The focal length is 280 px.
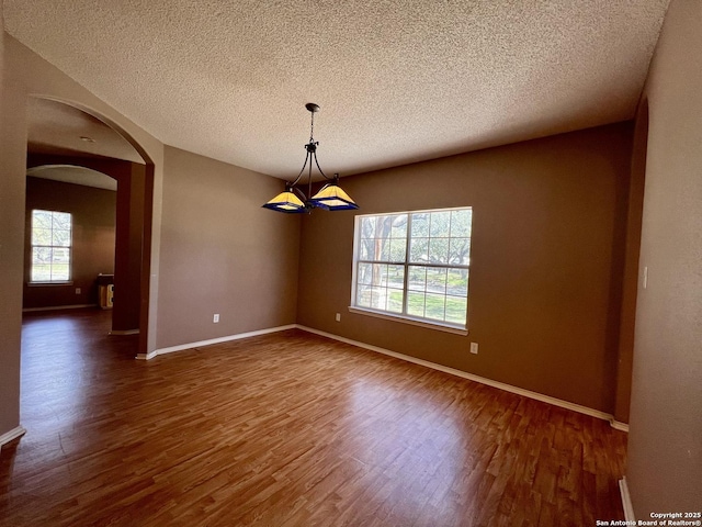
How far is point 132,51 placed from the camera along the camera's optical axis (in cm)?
194

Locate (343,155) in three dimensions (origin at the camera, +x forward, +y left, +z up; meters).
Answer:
(3.79, 0.10, 1.45)

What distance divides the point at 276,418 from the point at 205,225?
2975 millimetres

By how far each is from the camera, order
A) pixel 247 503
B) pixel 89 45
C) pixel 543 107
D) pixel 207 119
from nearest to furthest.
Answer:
pixel 247 503 < pixel 89 45 < pixel 543 107 < pixel 207 119

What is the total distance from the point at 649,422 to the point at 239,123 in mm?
3739

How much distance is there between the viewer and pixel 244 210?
459 centimetres

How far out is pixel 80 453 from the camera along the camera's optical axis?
1.84 meters

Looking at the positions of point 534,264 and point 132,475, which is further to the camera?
point 534,264

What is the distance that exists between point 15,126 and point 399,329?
4.06 meters

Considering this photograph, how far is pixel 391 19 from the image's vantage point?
157 centimetres

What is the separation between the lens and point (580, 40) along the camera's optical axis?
5.40ft

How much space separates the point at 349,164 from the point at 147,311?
10.9 feet

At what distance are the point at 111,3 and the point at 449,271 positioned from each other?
3.67 m

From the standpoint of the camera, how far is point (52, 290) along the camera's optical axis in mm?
6152

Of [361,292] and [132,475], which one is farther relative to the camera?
[361,292]

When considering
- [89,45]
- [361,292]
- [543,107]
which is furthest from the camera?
[361,292]

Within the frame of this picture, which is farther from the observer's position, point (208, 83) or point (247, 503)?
point (208, 83)

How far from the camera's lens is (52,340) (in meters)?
4.09

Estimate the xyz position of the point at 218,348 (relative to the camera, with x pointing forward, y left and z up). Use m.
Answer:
(4.07, 1.90, -1.22)

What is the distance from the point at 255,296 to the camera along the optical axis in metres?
4.81

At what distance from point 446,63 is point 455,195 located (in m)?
1.84

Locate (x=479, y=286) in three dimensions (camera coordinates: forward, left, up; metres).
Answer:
(3.32, -1.51, -0.26)

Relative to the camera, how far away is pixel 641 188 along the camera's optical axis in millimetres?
2326
